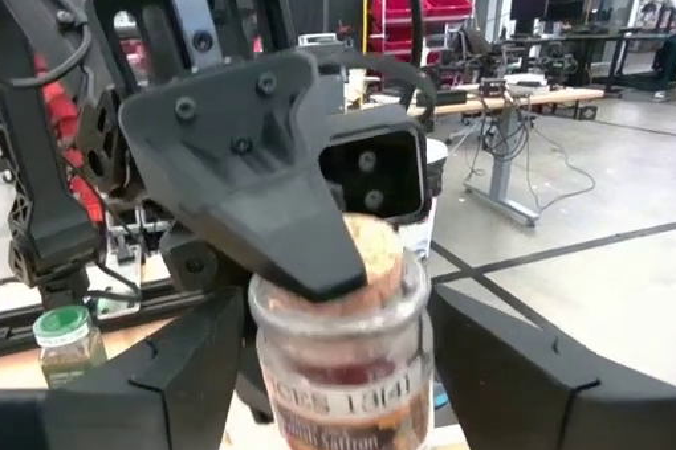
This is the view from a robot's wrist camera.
Q: Gripper needs to face the green-lidded jar @ (x=69, y=339). What's the shift across and up/down (cm)? Count left and up as positive.
A: (19.7, -15.7)
Q: How far forward of the tool tip is the green-lidded jar @ (x=69, y=339), along the tool axis (cm)?
A: 20.7
Q: What is the distance that the fingertips are from the cork-topped spice jar @ (x=346, y=347) (cm)?
A: 2.8
